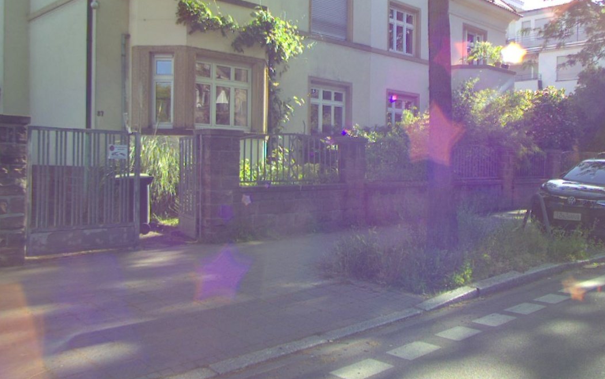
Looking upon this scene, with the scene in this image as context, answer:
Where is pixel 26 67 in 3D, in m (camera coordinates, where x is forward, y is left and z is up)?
(15.86, 7.81, 3.31)

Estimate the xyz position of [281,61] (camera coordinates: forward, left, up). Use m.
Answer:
(16.81, 0.65, 3.66)

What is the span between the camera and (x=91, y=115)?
13.0 meters

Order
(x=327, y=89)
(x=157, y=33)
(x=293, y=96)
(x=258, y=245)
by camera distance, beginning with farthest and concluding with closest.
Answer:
(x=327, y=89) → (x=293, y=96) → (x=157, y=33) → (x=258, y=245)

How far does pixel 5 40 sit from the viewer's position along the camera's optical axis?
15.4 meters

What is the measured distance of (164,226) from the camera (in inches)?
429

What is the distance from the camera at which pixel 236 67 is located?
15829 mm

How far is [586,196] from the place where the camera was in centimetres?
1086

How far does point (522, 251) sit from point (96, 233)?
20.5 ft

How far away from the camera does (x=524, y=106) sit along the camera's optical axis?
80.6ft

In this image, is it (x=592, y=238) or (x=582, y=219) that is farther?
(x=592, y=238)

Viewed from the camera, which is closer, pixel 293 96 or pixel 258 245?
pixel 258 245

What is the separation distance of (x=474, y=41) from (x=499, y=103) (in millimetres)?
4980

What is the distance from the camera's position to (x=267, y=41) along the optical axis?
14387 mm

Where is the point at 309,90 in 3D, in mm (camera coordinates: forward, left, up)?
(17736, -231, 2973)

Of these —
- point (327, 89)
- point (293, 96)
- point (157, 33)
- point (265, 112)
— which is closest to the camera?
point (157, 33)

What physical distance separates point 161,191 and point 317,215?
3335mm

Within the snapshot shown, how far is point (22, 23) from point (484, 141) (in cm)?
1351

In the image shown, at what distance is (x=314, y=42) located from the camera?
17.8 meters

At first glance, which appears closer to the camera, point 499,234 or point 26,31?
point 499,234

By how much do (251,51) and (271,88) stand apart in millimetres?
1796

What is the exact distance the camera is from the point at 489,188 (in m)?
15.5

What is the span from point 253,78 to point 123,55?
329 cm
